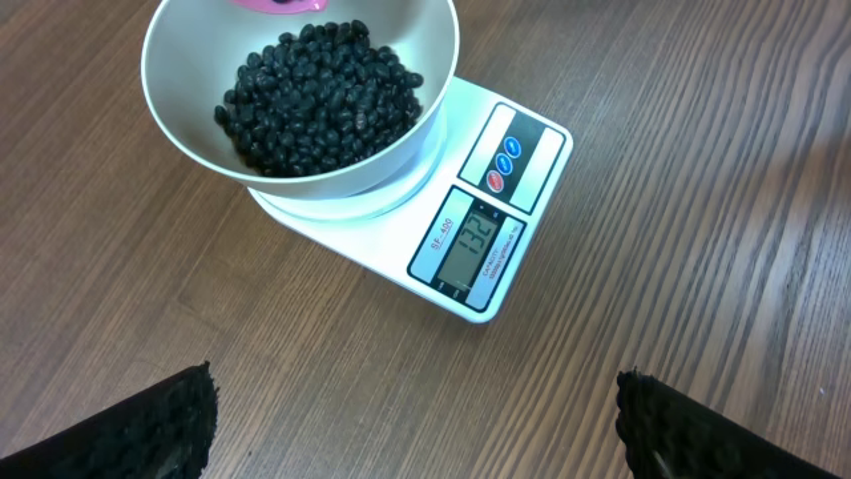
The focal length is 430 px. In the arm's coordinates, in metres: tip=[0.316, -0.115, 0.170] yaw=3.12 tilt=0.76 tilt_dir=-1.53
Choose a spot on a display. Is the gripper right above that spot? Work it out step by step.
Display: pixel (476, 232)
Going straight down, the gripper lands at: (440, 382)
Gap right in the picture: about 0.024 m
Gap up in the picture: about 0.093 m
Picture right, in the arm's axes = (cos(yaw), sin(yaw)) = (cos(3.12), sin(3.12)) = (-1.000, 0.022)
Picture up, in the arm's axes = (-sin(yaw), cos(yaw)) = (-0.022, -1.000)
Move = gap right * picture right + gap up * picture up = 0.024 * (-1.000, 0.022) + 0.093 * (-0.022, -1.000) = (-0.026, -0.092) m
Goal = tip + move = (0.316, -0.115) + (-0.026, -0.092) = (0.290, -0.207) m
Distance to move = sqrt((-0.026)^2 + (-0.092)^2) = 0.096 m
Lined up (within 0.02 m)? 0.096 >= 0.02, so no
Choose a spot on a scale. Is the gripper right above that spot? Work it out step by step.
Scale: pixel (435, 228)
Going straight down, the gripper lands at: (440, 382)
Gap right in the picture: about -0.003 m
Gap up in the picture: about 0.094 m
Picture right, in the arm's axes = (cos(yaw), sin(yaw)) = (cos(3.12), sin(3.12)) = (-1.000, 0.022)
Picture up, in the arm's axes = (-sin(yaw), cos(yaw)) = (-0.022, -1.000)
Move = gap right * picture right + gap up * picture up = -0.003 * (-1.000, 0.022) + 0.094 * (-0.022, -1.000) = (0.001, -0.094) m
Goal = tip + move = (0.316, -0.115) + (0.001, -0.094) = (0.317, -0.209) m
Distance to move = sqrt(0.001^2 + (-0.094)^2) = 0.094 m
Lined up (within 0.02 m)? 0.094 >= 0.02, so no
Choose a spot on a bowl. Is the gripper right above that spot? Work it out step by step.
Bowl: pixel (205, 32)
Going straight down, the gripper lands at: (440, 382)
Gap right in the picture: about -0.140 m
Gap up in the picture: about 0.198 m
Picture right, in the arm's axes = (cos(yaw), sin(yaw)) = (cos(3.12), sin(3.12)) = (-1.000, 0.022)
Picture up, in the arm's axes = (-sin(yaw), cos(yaw)) = (-0.022, -1.000)
Move = gap right * picture right + gap up * picture up = -0.140 * (-1.000, 0.022) + 0.198 * (-0.022, -1.000) = (0.136, -0.201) m
Goal = tip + move = (0.316, -0.115) + (0.136, -0.201) = (0.452, -0.316) m
Distance to move = sqrt(0.136^2 + (-0.201)^2) = 0.243 m
Lined up (within 0.02 m)? 0.243 >= 0.02, so no
